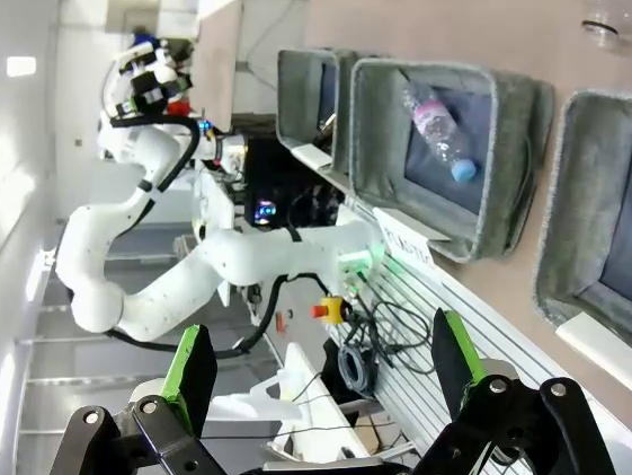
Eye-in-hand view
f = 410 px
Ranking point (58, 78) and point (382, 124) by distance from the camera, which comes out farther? Point (58, 78)
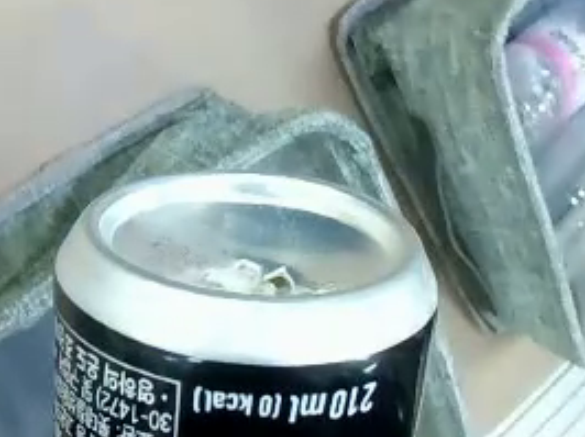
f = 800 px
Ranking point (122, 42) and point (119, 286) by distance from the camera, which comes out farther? Point (122, 42)
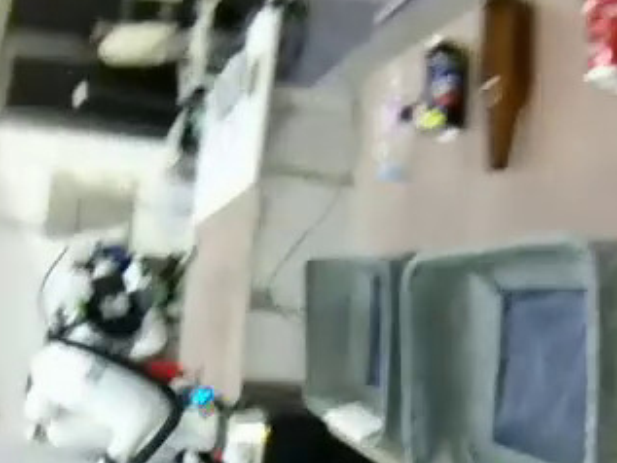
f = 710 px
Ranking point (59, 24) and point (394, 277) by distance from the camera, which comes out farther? Point (59, 24)
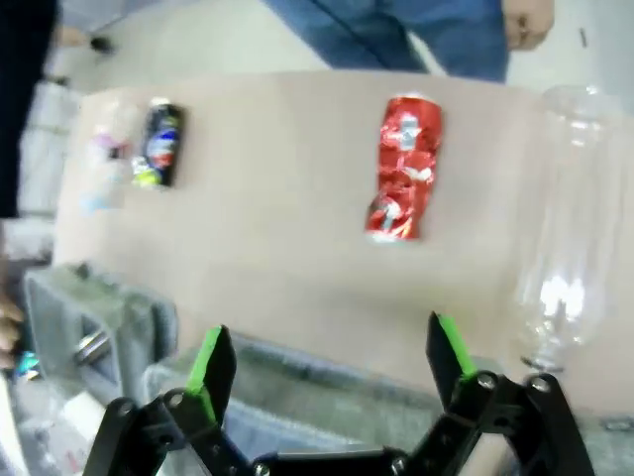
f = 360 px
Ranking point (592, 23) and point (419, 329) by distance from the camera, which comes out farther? Point (592, 23)
